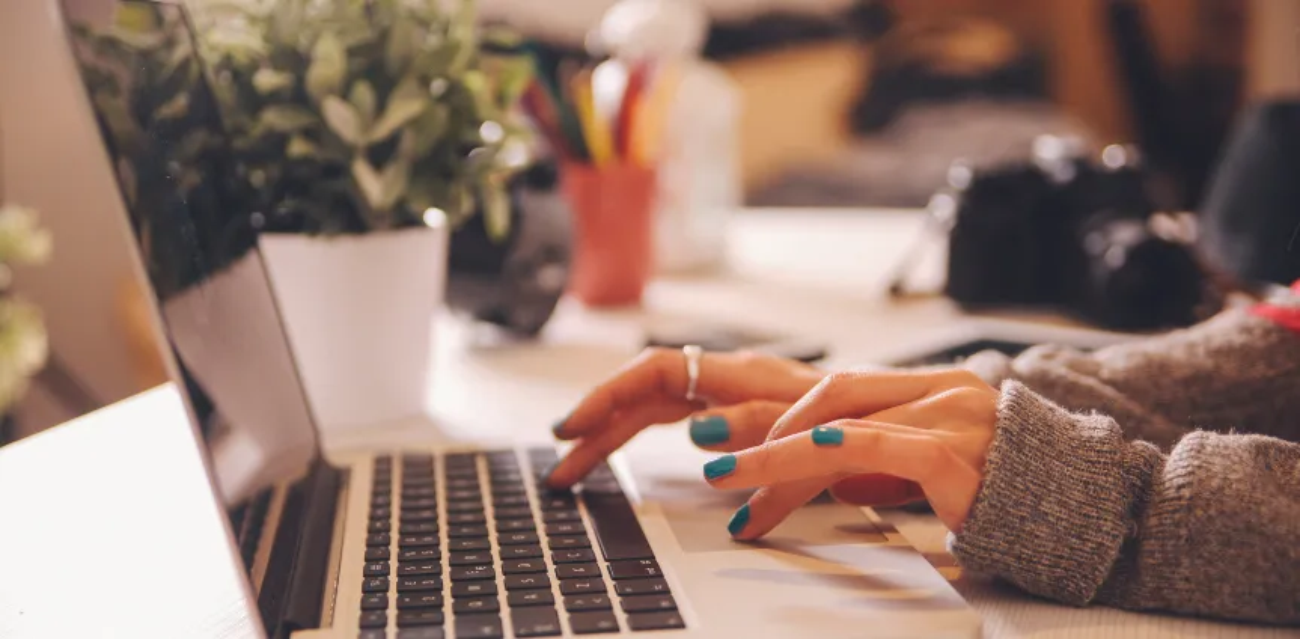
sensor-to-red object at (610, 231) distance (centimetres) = 108
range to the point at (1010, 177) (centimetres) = 105
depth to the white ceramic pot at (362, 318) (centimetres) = 79
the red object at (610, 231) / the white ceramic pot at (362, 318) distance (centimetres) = 31
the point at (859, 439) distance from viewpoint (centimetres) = 59
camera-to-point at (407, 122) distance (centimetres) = 78
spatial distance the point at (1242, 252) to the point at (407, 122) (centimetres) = 62
